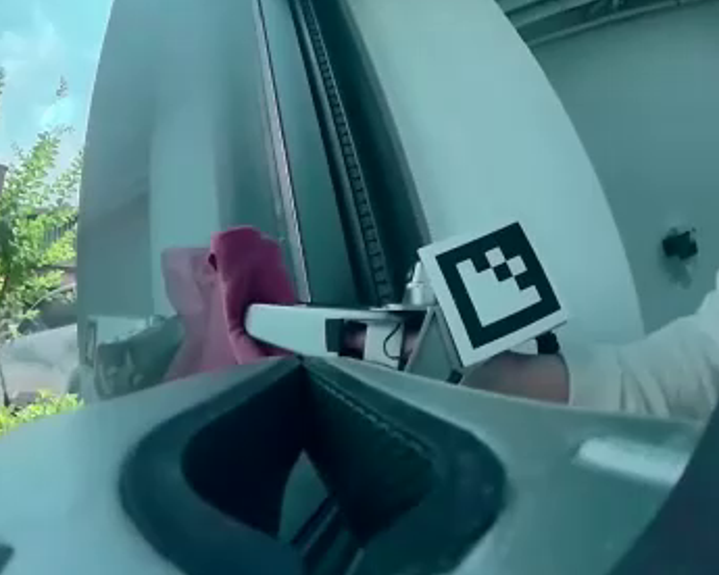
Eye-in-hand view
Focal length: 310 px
How far away does the cloth at column 236, row 288 sit from the point where this was shot in inches?
8.4
Any idea how far the surface at column 284, row 305 is from the cloth at column 236, row 288 in inches?
1.4
What's the distance from my viewpoint to the surface at column 563, row 369 in inches?
7.7
